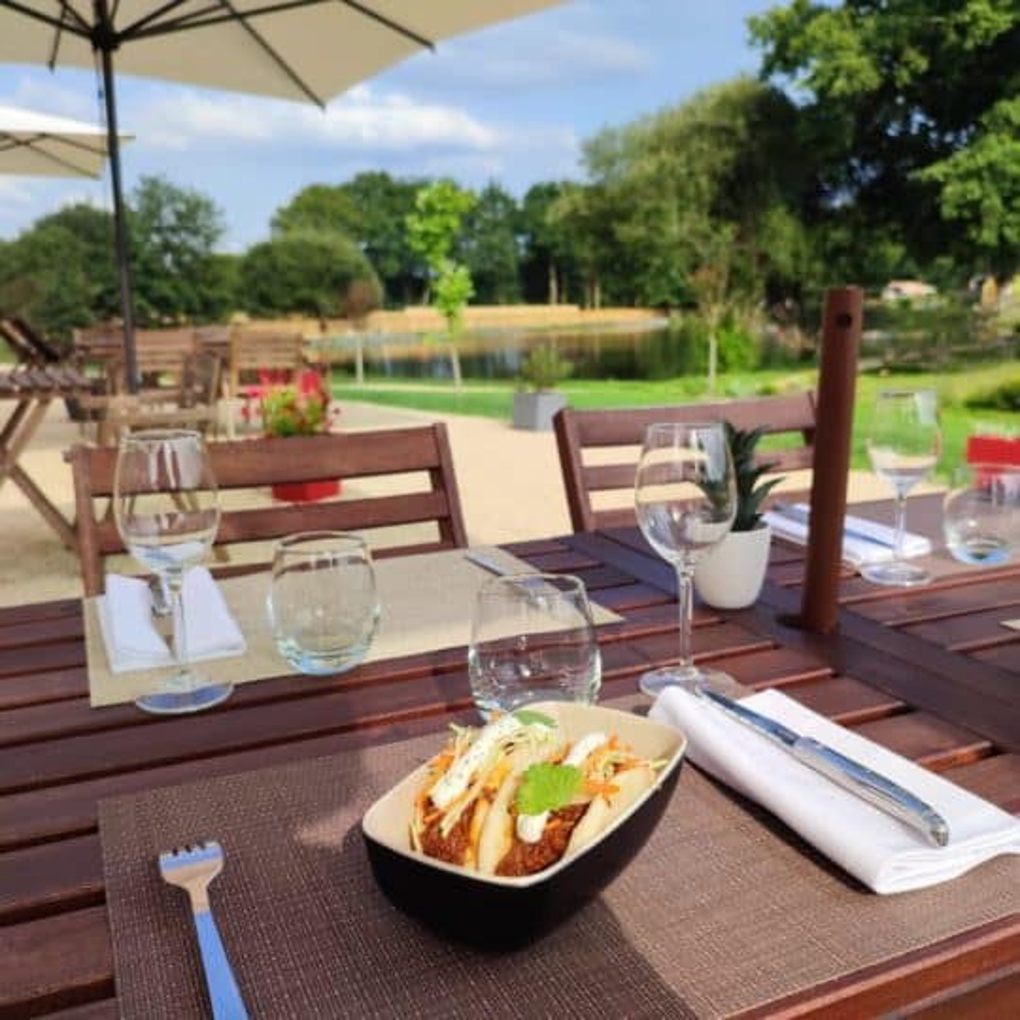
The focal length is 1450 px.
Straight-line distance, the stainless steel knife at [843, 771] to the wine glass at [170, 539]: 0.475 m.
The estimate for the length of the wine glass at [170, 539] is 0.196 m.
The stainless steel knife at [843, 771] is approximately 0.017 m in width.
Depth comparison of the food in bowl at [543, 886] and the wine glass at [170, 539]: the farther is the wine glass.
From one end to the other, the beige woven placemat at [403, 622] is roughly 0.416 m.
Edge to edge, the wine glass at [170, 539] spans 0.061 m.
